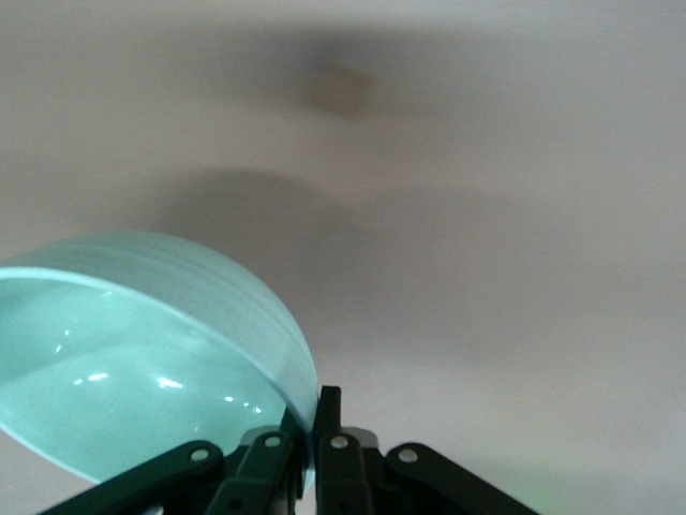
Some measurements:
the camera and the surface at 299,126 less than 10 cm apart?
No.

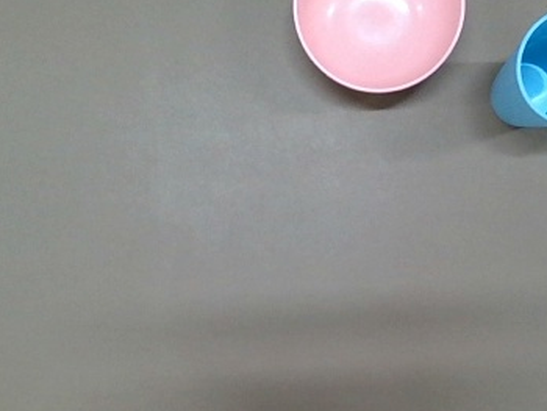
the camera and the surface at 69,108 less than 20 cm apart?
No.

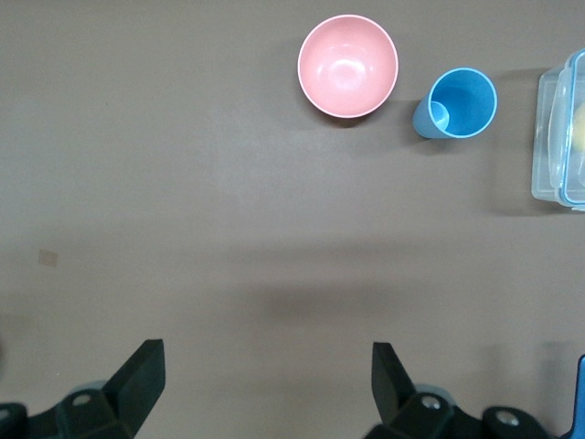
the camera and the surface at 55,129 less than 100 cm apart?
Yes.

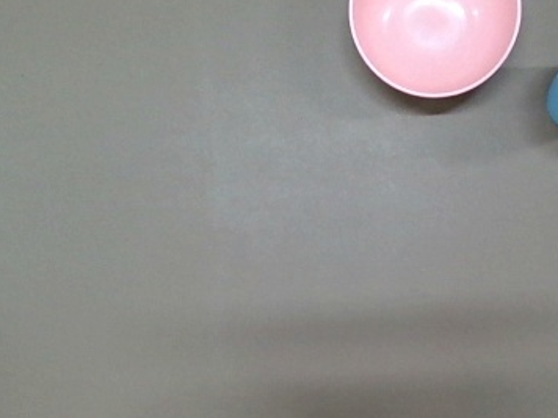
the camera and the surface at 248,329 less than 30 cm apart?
No.

